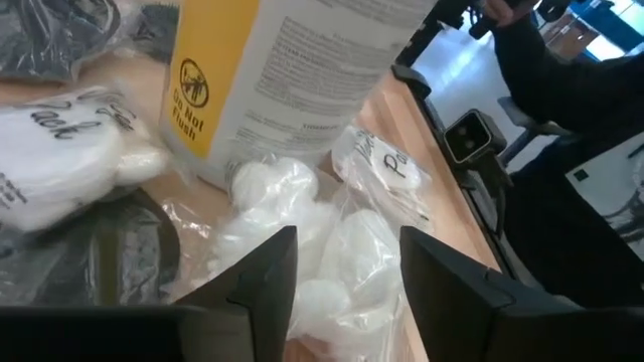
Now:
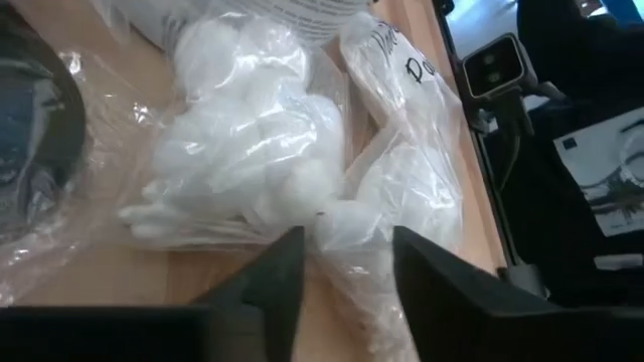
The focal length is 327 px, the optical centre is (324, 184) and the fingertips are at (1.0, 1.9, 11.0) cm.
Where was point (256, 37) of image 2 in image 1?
[281, 170]
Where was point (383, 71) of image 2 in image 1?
[367, 171]
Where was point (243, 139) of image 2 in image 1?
[268, 231]
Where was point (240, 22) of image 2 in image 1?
[271, 162]
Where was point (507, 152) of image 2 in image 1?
[497, 203]
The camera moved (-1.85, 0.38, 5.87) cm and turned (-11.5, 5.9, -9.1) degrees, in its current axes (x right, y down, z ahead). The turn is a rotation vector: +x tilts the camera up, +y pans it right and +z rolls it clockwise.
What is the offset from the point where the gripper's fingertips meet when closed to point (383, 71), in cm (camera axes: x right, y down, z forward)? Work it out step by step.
Same point in image 1: (367, 171)
Lens distortion: small
Without the rotation = (367, 171) rotated by (11.5, -5.9, 9.1) degrees = (341, 109)
Disparity in x = 341 − 383 = -42 px
Pixels from centre = 341 − 324 = 17 px
Depth = (focal length × move right − pixels from centre × move ahead) / disparity = (327 × (-1.85) − 17 × 5.87) / (-42) = (-604.95 − 99.79) / (-42) = -704.74 / (-42) = 16.8 cm
Right of the camera = (x − centre x) × depth / focal length = (383 − 324) × 16.8 / 327 = 3.0 cm
Down from the camera = (y − centre y) × depth / focal length = (71 − 184) × 16.8 / 327 = -5.8 cm
Offset = (right, down, depth) − fingertips = (3.0, -5.8, 16.8) − (1.0, 1.9, 11.0) = (2.0, -7.7, 5.8) cm
Would closing now pinch that exact spot? no
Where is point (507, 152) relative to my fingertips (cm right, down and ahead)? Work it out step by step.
Same point in image 1: (497, 203)
Lens distortion: small
Without the rotation = (497, 203) rotated by (11.5, -5.9, 9.1) degrees = (456, 161)
Disparity in x = 456 − 507 = -51 px
Pixels from centre = 456 − 324 = 132 px
Depth = (focal length × move right − pixels from centre × move ahead) / disparity = (327 × (-1.85) − 132 × 5.87) / (-51) = (-604.95 − 774.84) / (-51) = -1379.79 / (-51) = 27.1 cm
Right of the camera ≈ 15.4 cm
Down from the camera ≈ -2.7 cm
Offset = (right, down, depth) − fingertips = (15.4, -2.7, 27.1) − (1.0, 1.9, 11.0) = (14.4, -4.6, 16.1) cm
Would closing now pinch that exact spot? no
